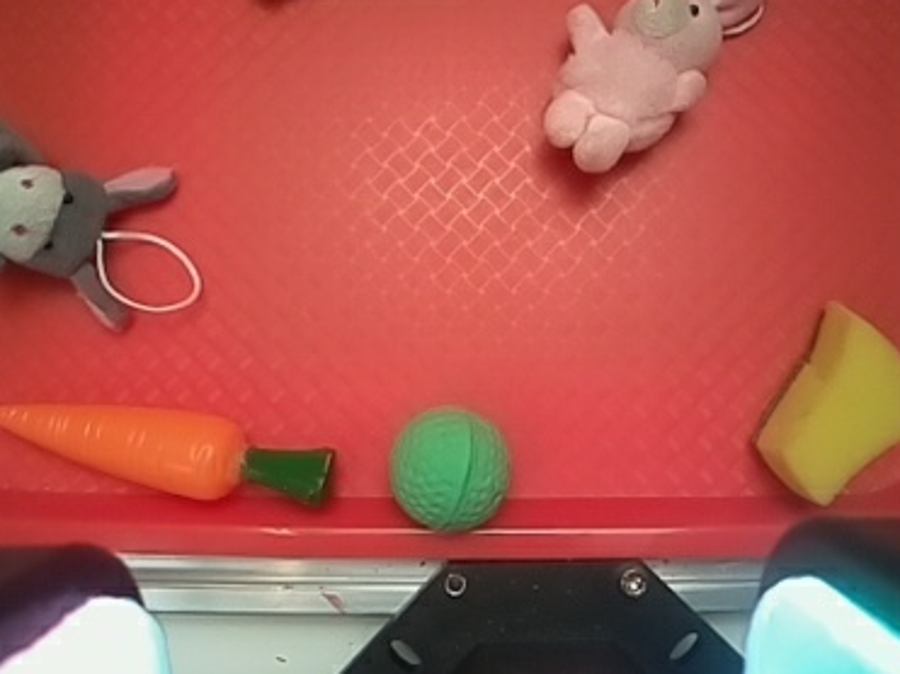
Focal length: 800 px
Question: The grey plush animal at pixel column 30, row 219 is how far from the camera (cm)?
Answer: 26.8

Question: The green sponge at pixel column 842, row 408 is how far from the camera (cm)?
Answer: 24.9

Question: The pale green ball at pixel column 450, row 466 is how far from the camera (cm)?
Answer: 24.4

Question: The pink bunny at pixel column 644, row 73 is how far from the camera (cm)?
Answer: 26.0

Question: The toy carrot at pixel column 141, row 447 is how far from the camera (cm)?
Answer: 27.1

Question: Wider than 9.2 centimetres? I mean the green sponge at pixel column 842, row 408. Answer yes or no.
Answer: no

